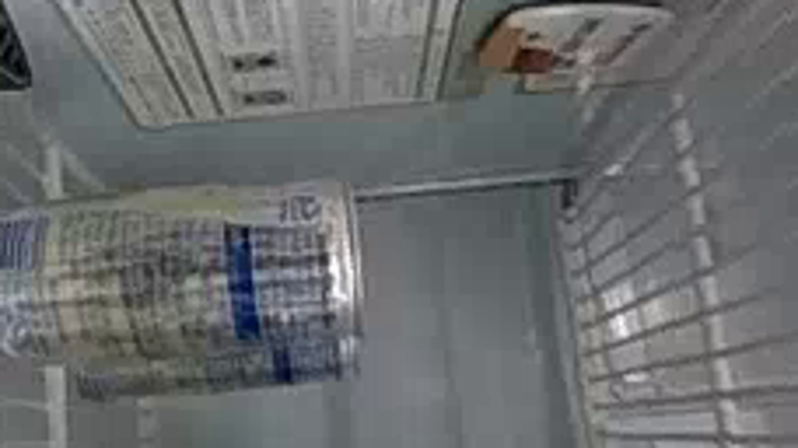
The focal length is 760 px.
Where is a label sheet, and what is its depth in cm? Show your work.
Location: (274, 33)
Opposite edges: (81, 41), (457, 6)
Apparent span = √((457 - 81)² + (41 - 6)²) = 378 px
Physical span ≈ 14.1 cm
Depth = focal length · physical span / apparent span = 760 · 14.1 / 378 = 28.3 cm
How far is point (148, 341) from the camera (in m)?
0.230
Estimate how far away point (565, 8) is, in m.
0.278
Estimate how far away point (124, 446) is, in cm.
46.7
